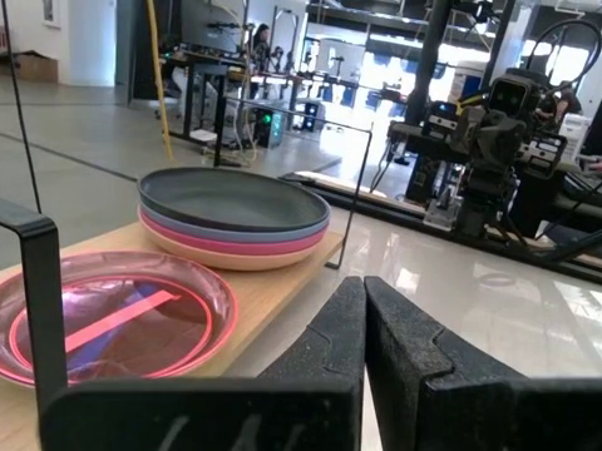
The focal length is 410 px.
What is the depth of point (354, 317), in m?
0.079
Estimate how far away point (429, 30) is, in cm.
101.9
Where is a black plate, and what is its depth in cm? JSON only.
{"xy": [223, 199], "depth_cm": 51.0}
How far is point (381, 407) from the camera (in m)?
0.084
